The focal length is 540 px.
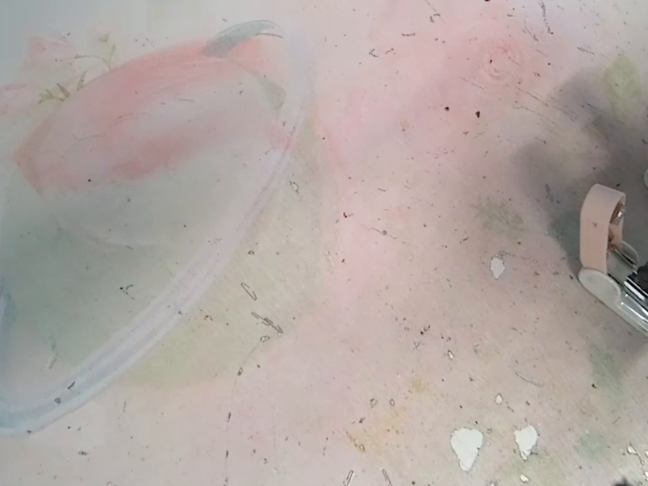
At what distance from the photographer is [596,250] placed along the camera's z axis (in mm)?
314

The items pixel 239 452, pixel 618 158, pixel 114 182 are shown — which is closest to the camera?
pixel 239 452

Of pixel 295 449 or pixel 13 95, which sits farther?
pixel 13 95

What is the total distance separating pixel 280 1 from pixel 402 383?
0.254 m

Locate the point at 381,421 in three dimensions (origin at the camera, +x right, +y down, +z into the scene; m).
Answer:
(0.034, 0.093, 0.314)

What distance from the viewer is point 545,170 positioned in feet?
1.177

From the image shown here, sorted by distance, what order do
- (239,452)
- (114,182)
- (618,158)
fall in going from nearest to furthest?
(239,452)
(114,182)
(618,158)

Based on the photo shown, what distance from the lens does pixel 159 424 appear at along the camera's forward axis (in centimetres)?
30.7

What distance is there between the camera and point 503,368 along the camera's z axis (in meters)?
0.325

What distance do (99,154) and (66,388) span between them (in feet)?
0.416

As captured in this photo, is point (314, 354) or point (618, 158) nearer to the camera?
point (314, 354)

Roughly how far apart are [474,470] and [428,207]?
0.145 metres

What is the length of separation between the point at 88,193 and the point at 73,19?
4.59 inches

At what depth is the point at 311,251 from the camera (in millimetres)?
335

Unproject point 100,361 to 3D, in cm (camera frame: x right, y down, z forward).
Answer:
(-12.0, 5.9, 31.3)

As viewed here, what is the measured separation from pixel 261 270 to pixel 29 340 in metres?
0.128

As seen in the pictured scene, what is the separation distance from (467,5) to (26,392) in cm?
36.4

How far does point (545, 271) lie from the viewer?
1.119ft

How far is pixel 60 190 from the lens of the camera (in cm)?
33.5

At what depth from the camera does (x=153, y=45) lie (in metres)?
0.362

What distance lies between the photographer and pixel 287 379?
0.316 meters

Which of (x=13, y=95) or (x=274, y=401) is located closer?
(x=274, y=401)

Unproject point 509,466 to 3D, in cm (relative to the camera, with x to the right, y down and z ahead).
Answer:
(10.7, 11.8, 31.2)
